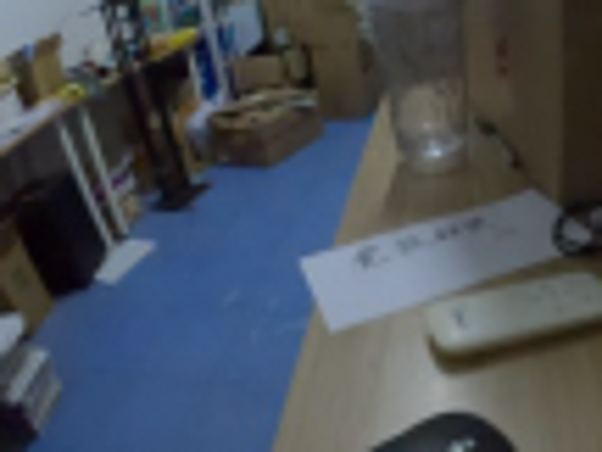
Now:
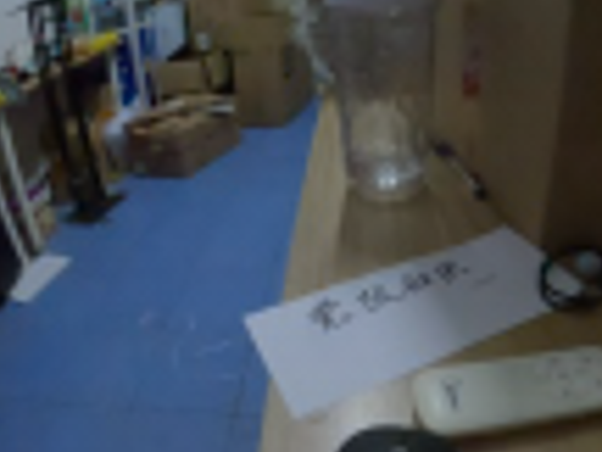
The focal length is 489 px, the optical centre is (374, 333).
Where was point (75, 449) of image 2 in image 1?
[154, 416]
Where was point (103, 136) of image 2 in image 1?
[186, 129]
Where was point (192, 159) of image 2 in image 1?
[275, 149]
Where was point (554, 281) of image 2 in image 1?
[568, 232]
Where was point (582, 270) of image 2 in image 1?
[594, 222]
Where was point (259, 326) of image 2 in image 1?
[312, 267]
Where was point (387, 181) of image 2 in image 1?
[431, 154]
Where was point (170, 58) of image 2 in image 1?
[249, 53]
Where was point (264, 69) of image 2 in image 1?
[343, 63]
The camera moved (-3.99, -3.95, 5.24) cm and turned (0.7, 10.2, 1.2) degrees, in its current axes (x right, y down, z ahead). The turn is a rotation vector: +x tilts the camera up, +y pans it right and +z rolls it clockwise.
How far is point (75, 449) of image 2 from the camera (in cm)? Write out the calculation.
Same point in image 1: (154, 416)
Lens distortion: too large to triangulate
Depth by eye: about 107.3 cm
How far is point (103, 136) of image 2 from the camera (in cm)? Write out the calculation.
Same point in image 1: (186, 129)
Lens distortion: too large to triangulate
Depth by eye: about 218.9 cm
